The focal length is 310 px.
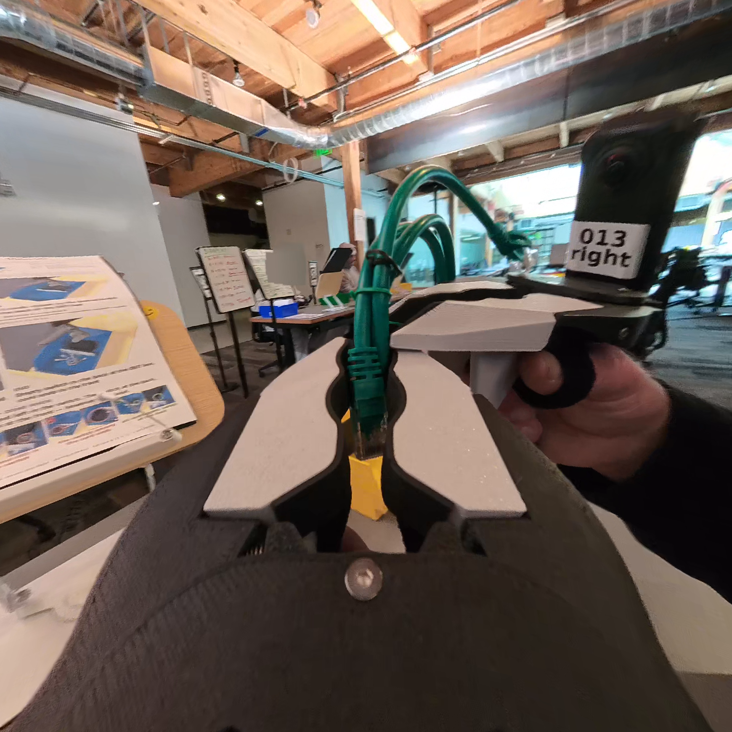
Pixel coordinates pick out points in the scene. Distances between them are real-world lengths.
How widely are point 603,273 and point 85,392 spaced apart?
0.50 metres

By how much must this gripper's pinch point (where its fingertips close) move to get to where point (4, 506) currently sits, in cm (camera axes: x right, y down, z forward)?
(-30.9, 13.1, 12.0)

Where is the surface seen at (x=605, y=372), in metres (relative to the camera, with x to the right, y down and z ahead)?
(0.118, 0.003, 0.152)

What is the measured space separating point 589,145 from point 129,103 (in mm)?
4121

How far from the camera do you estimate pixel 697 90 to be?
4182 millimetres

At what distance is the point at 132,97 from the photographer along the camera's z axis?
10.234ft

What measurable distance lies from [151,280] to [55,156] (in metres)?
1.44

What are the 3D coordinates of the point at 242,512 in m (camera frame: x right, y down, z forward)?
(-0.025, 0.030, 0.062)

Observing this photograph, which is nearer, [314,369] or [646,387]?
[314,369]

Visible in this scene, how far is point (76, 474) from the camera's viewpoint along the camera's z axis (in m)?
0.29

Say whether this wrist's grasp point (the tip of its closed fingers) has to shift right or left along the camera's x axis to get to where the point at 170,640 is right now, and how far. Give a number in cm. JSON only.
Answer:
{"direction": "left", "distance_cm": 2.8}

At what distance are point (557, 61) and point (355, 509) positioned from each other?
4.07 meters

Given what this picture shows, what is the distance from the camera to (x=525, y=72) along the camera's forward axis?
2.85 m

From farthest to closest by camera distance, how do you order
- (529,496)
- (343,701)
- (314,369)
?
(314,369), (529,496), (343,701)

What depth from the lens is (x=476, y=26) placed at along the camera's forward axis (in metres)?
3.10

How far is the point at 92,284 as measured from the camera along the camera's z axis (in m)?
0.44

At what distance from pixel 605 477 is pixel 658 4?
4.02 m

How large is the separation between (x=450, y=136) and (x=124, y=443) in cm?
475.5

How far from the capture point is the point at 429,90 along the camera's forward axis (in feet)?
10.63

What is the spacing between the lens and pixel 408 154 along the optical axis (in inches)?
163.20

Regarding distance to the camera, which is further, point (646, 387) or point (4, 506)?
point (4, 506)

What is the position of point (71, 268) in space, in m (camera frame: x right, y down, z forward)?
(-0.456, -0.151, 0.476)

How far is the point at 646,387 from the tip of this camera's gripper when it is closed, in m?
0.15

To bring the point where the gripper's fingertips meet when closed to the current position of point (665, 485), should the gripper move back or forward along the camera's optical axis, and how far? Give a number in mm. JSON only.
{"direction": "forward", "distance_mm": 39}

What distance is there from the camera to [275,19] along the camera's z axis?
3008mm

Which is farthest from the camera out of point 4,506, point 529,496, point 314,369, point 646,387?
point 4,506

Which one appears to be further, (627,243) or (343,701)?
(627,243)
